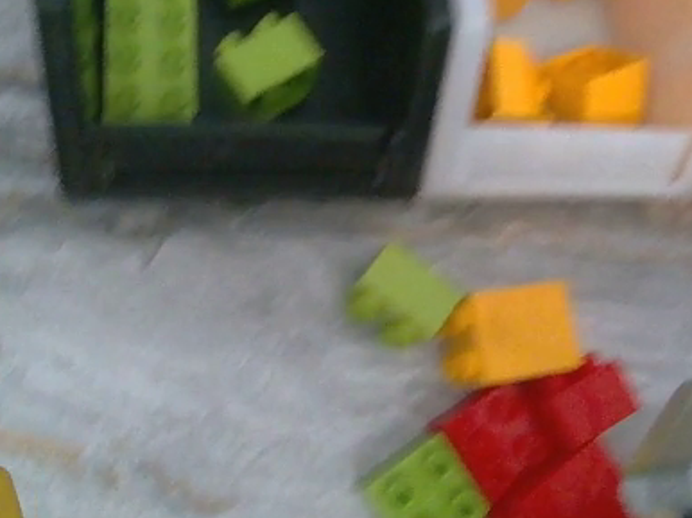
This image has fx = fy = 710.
If the white container at x=682, y=4 were picked up and set down at the lime green brick at x=268, y=67, which way would it have moved across the image: left or right?
Answer:
left
is the lime green brick at x=268, y=67 narrow enough for a gripper opening of 6 centimetres? Write 1 for yes and 0 for no.
Answer:
1
